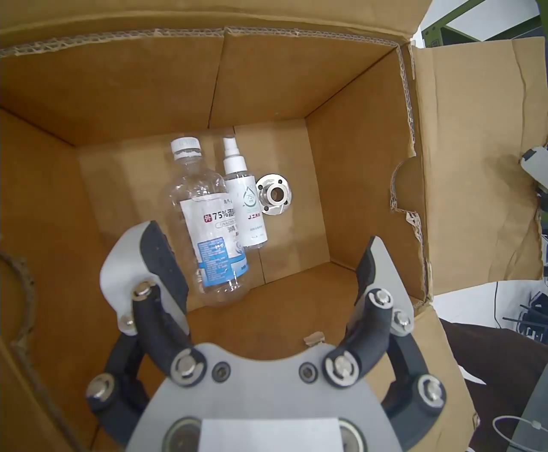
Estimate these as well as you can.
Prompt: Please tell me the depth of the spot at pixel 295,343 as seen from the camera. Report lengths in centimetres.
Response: approx. 18.7 cm

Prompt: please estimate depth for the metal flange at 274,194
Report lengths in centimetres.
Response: approx. 27.4 cm

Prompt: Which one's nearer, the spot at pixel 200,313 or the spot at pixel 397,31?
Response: the spot at pixel 397,31

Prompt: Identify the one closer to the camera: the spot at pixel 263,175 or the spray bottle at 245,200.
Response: the spray bottle at 245,200

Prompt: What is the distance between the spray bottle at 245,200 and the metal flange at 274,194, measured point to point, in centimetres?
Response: approx. 5.1 cm

